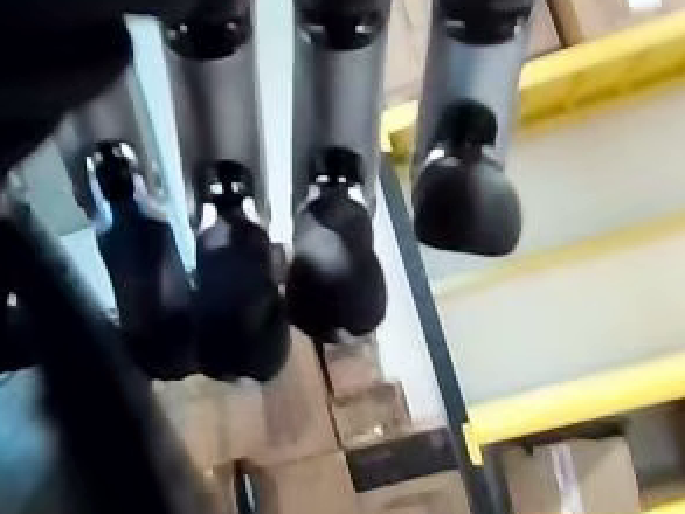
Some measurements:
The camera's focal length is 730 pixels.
Please tell me whether the surface at x=333, y=330 or the surface at x=665, y=24 is farther from the camera. the surface at x=665, y=24
What's the as-the-crow-flies distance from the surface at x=480, y=82 to the surface at x=45, y=463 (centimetres)? 8.8 cm
The surface at x=480, y=82 — depth (centimetres)? 12.1 cm
